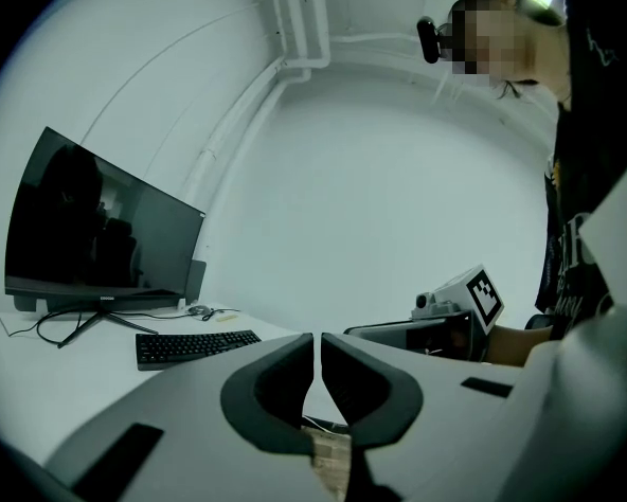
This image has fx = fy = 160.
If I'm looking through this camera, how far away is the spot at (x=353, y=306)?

87.1 cm.

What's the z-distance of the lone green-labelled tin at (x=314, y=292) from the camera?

Not found.

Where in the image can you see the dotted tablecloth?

No dotted tablecloth visible.

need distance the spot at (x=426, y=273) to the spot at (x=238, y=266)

118.6 cm.

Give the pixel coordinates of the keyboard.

(x=196, y=345)

